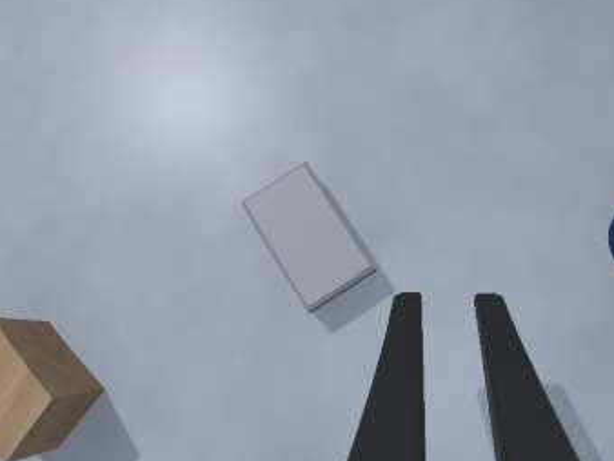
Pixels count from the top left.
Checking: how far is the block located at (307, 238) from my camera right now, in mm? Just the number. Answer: 152
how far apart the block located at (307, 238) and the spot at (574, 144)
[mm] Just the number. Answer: 95
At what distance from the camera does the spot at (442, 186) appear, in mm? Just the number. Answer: 162
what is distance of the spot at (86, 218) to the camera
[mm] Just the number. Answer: 177
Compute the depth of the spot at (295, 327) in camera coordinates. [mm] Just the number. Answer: 161
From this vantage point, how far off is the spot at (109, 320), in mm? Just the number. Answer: 169
